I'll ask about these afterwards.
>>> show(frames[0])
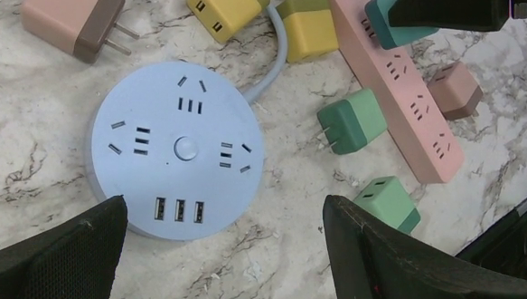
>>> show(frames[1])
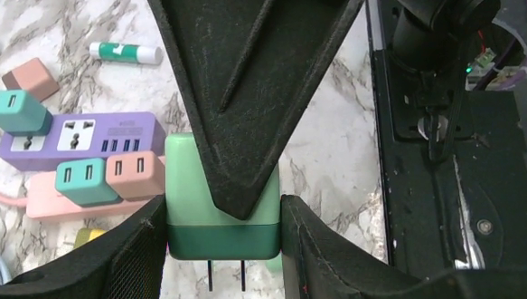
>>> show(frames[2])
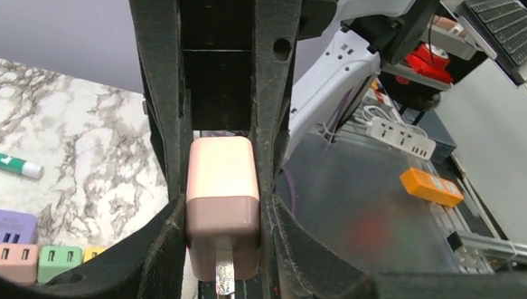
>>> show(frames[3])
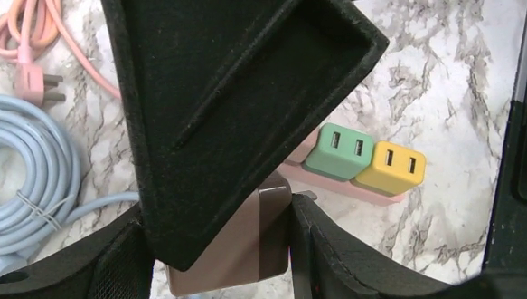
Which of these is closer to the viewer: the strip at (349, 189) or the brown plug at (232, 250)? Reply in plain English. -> The nearer one is the brown plug.
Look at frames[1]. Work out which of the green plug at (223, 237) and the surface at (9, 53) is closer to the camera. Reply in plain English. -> The green plug at (223, 237) sits closer.
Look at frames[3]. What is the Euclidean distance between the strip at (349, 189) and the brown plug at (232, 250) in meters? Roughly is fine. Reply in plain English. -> They're about 0.22 m apart.
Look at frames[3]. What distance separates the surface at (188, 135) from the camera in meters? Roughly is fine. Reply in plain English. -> Its depth is about 0.10 m.
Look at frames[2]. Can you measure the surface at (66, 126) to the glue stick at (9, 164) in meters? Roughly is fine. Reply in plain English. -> The distance is about 0.13 m.
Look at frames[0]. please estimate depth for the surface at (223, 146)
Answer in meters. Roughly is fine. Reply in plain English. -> The surface at (223, 146) sits about 0.25 m away.
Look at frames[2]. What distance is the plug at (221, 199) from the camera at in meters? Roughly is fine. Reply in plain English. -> About 0.14 m.
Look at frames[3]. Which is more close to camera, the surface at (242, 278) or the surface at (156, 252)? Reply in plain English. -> Looks like the surface at (156, 252).
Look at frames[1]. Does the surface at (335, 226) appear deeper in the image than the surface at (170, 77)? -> nope
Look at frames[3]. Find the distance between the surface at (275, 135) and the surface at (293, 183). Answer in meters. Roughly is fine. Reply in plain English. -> About 0.25 m, straight-line.
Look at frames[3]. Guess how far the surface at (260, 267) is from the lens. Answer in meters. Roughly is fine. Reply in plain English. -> 0.14 m, roughly.
